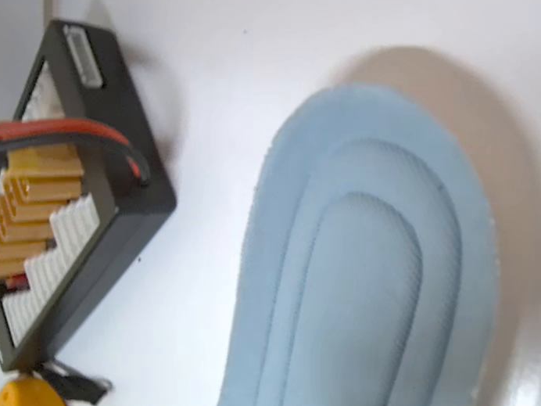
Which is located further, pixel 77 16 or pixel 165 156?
pixel 77 16

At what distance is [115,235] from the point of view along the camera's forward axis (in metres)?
0.176

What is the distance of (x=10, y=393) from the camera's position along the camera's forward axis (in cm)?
25.6

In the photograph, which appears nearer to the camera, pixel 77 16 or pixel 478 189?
pixel 478 189

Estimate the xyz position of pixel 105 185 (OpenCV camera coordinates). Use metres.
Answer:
(-0.046, -0.004, 0.168)

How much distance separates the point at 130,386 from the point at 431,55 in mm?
162

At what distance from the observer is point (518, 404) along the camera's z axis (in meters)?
0.092

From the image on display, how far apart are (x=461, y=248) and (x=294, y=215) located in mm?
45

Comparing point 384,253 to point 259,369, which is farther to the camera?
point 259,369

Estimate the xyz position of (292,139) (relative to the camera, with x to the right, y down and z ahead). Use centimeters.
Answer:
(0.7, -1.3, 12.7)

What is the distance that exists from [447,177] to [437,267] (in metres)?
0.017

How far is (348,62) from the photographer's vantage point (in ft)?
0.385

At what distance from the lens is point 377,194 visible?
0.372 ft

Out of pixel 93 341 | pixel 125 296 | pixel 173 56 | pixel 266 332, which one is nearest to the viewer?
pixel 266 332

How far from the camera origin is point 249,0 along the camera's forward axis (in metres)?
0.141

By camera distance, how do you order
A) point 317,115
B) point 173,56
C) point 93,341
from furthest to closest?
point 93,341
point 173,56
point 317,115

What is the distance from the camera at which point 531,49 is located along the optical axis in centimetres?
8.7

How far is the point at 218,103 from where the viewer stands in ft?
0.503

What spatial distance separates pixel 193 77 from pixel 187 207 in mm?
36

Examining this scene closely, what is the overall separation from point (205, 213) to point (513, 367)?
0.098 m

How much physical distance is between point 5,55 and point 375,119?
177 millimetres

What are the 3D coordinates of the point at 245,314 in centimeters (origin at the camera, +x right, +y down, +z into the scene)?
(-0.6, 2.9, 14.7)

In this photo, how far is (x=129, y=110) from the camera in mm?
182
